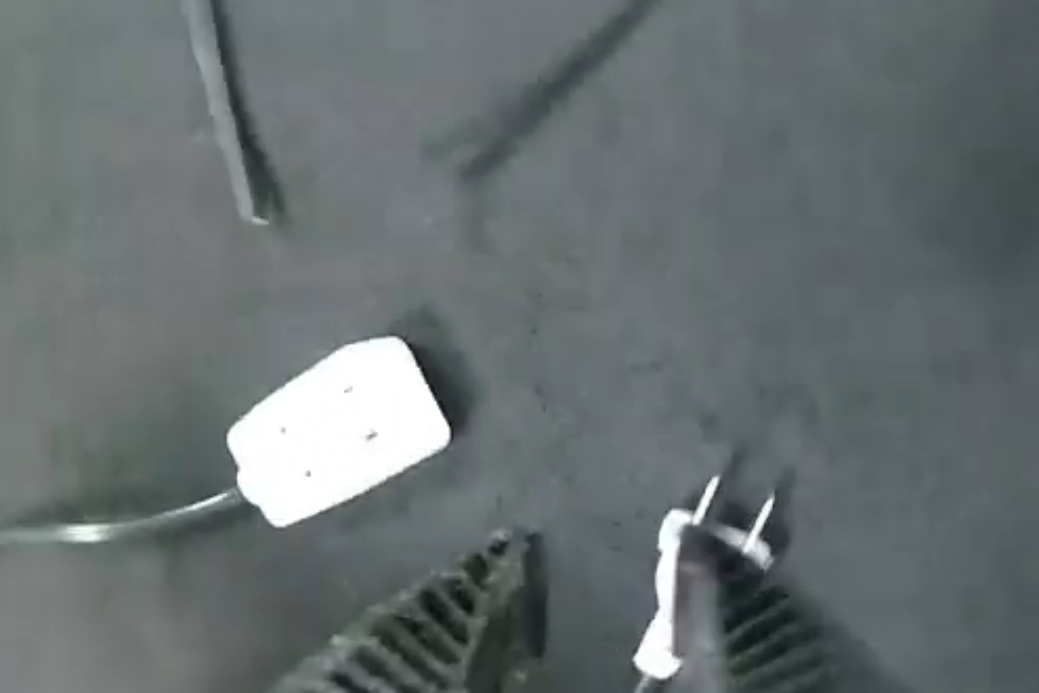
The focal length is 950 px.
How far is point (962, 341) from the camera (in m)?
0.199
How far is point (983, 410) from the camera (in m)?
0.200
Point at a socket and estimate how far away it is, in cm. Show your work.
Location: (338, 429)
Edge pixels: (300, 373), (365, 491)
Span in pixels = √((365 − 300)² + (491 − 373)²) = 135 px
True span ≈ 3.4 cm
Depth = focal length × true span ÷ span in pixels = 950 × 3.4 ÷ 135 = 23.9 cm
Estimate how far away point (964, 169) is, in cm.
19.4
